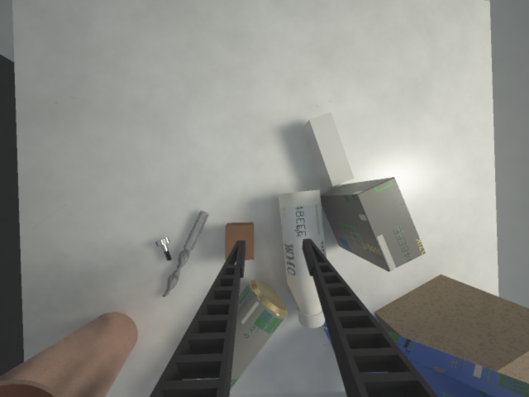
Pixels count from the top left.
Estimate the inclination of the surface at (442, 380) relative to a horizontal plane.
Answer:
63°
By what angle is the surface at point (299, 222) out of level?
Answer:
21°
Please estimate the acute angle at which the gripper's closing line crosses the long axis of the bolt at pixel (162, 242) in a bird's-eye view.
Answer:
72°
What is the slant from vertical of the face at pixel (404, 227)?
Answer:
90°
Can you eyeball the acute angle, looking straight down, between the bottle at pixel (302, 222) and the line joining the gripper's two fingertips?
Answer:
85°
